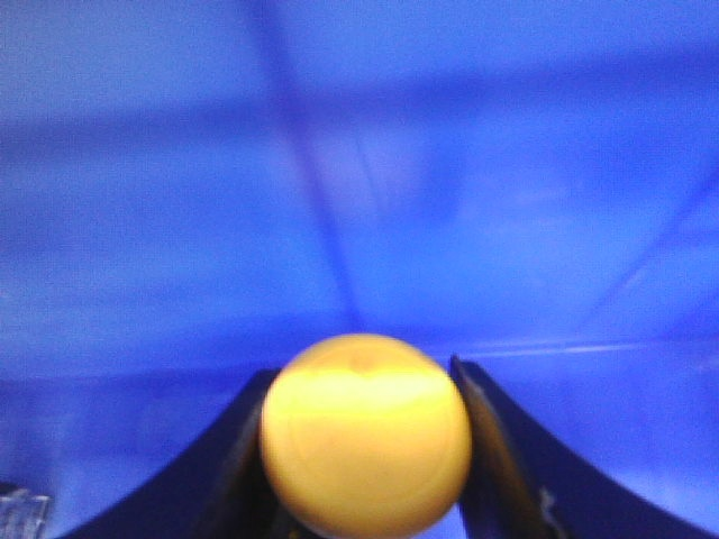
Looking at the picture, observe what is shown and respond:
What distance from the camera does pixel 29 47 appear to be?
0.064 metres

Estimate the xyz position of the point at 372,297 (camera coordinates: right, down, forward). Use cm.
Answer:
(0.4, 1.0, 13.9)

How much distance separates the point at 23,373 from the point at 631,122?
7.44 inches

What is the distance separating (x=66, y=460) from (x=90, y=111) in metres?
0.143

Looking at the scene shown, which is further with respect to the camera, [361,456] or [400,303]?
[400,303]

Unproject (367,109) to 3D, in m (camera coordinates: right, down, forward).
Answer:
(0.002, -0.020, 0.076)

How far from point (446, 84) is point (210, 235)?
0.054 metres

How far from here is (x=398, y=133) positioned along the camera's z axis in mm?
81

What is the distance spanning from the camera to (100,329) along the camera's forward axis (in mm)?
150

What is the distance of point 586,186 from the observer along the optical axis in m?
0.097

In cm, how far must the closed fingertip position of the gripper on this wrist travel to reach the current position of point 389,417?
2.4

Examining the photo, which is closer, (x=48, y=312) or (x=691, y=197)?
(x=691, y=197)

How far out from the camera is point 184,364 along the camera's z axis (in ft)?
0.598

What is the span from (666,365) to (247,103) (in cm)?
15.9

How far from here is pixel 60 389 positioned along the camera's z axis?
0.605 ft

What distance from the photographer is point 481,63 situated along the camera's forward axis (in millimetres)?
70

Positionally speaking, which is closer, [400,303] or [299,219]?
[299,219]

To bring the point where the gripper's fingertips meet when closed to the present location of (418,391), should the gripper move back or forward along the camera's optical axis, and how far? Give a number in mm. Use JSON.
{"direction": "back", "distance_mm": 20}

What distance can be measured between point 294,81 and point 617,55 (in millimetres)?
41

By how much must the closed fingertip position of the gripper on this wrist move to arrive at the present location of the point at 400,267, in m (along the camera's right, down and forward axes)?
(0.007, -0.029, 0.007)

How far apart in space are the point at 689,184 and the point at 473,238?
39 millimetres

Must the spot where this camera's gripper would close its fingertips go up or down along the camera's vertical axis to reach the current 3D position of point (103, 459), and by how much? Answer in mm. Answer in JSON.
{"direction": "down", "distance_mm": 32}

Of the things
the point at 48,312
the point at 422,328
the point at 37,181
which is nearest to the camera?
the point at 37,181

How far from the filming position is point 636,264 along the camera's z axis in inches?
5.07

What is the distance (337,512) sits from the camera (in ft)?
0.283

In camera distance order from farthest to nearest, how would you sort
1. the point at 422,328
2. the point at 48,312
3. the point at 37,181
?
the point at 422,328, the point at 48,312, the point at 37,181

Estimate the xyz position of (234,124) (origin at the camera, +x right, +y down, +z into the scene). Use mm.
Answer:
(-17, -19, 77)
